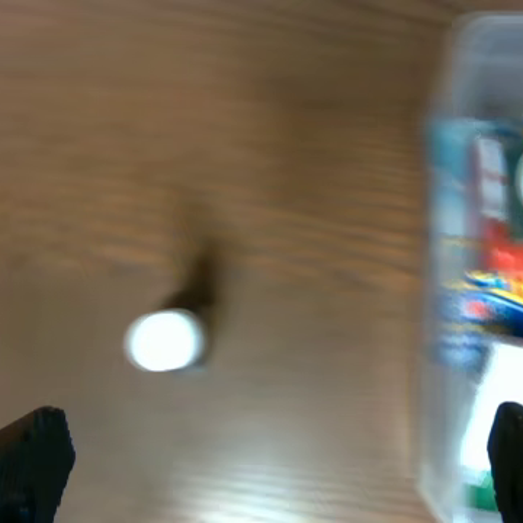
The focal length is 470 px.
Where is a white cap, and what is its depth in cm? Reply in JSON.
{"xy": [164, 339], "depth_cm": 23.6}
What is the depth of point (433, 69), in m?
0.364
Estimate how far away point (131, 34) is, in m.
0.368
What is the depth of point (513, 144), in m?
0.274
